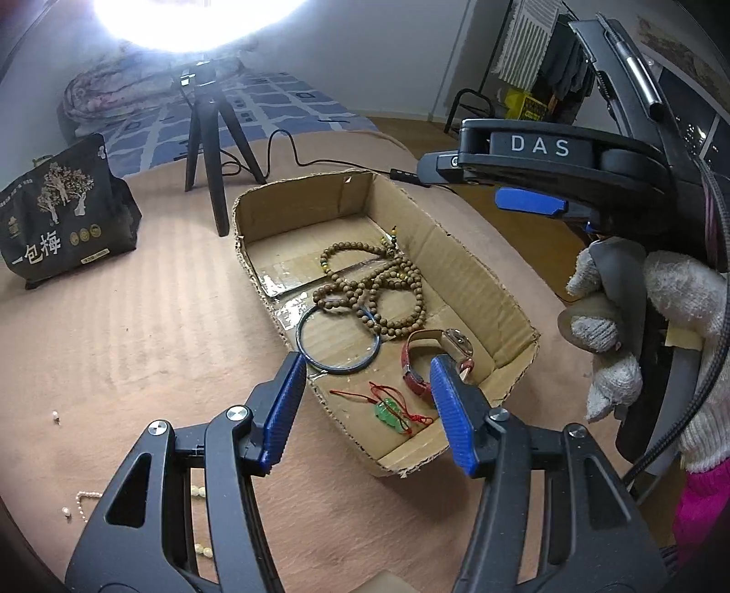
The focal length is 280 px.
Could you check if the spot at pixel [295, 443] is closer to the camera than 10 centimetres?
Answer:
No
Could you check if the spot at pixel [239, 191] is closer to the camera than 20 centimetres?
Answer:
No
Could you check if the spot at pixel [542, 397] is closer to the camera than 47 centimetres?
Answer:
Yes
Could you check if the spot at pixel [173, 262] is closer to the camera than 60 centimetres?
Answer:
Yes
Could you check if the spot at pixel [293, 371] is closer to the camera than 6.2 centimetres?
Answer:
No
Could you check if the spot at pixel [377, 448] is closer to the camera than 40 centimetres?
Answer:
Yes
